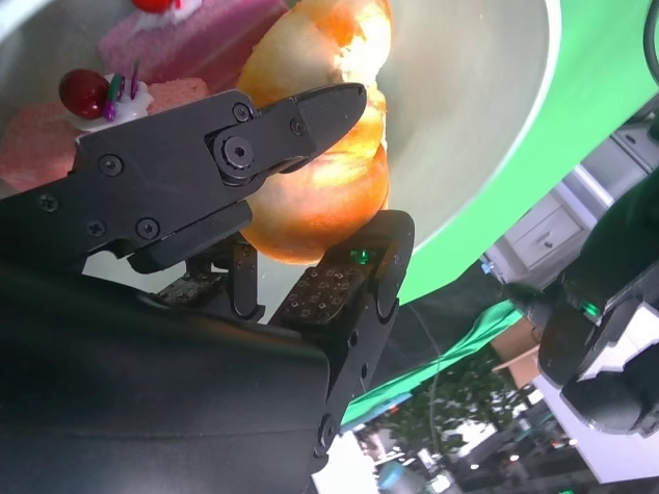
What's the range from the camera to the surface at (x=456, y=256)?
The depth is 0.653 m.

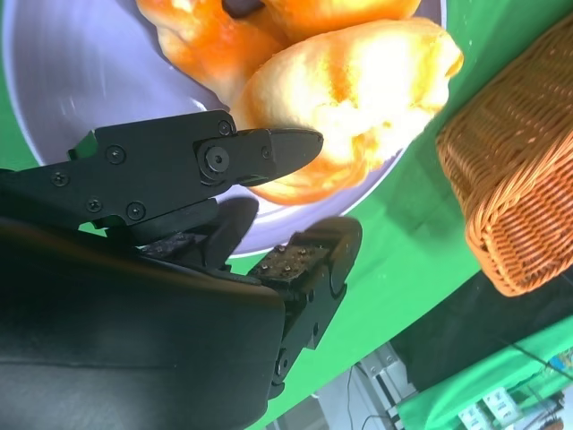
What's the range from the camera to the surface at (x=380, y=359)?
The depth is 0.788 m.

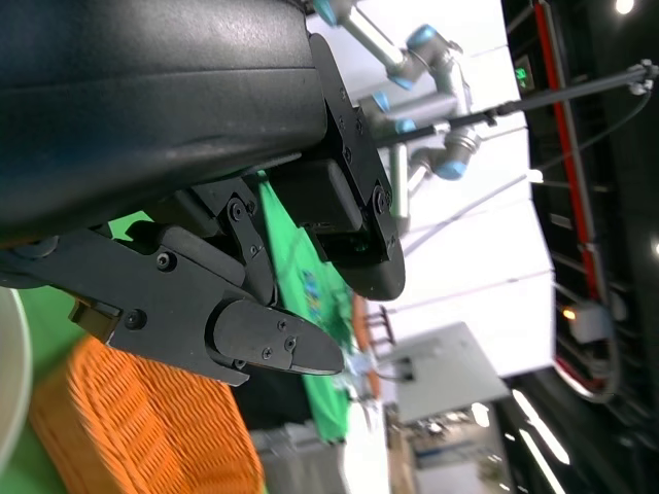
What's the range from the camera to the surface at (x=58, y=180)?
The depth is 0.050 m.

